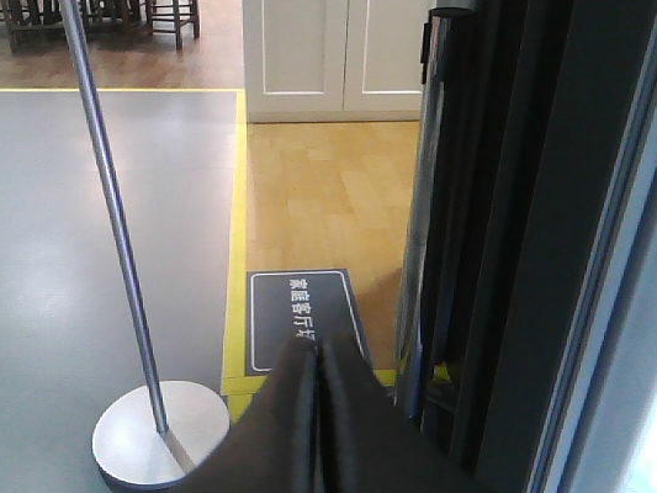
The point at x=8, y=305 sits 67.0 in from the camera.
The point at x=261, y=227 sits 83.4 in from the camera.
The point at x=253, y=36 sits 111.6 in from the camera.
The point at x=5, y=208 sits 86.8 in from the camera.
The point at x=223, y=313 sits 65.9 in from the camera.
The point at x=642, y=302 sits 12.4 in from the camera.
